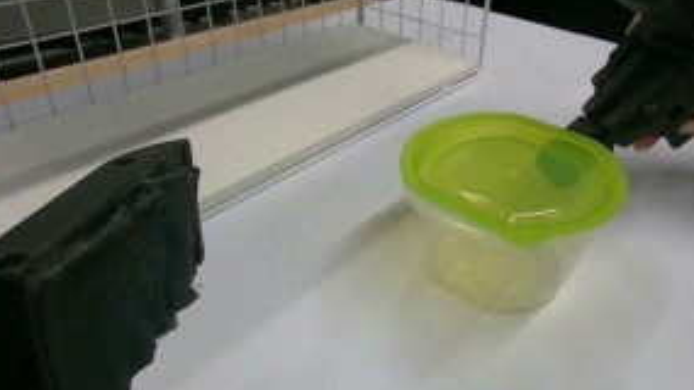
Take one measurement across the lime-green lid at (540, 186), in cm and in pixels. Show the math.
Physical size ≈ 10.1 cm
Edges: (407, 142), (618, 212)
Size in pixels = √((618 − 407)² + (212 − 142)²) = 222 px
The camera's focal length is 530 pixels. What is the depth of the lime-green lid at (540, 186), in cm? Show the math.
Depth = focal length × physical size ÷ size in pixels = 530 × 10.1 ÷ 222 = 24.1 cm
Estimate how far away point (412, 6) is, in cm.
67.8
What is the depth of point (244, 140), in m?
0.350
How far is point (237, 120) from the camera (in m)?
0.371
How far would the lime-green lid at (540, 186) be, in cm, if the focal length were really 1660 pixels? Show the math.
Depth = focal length × physical size ÷ size in pixels = 1660 × 10.1 ÷ 222 = 75.5 cm
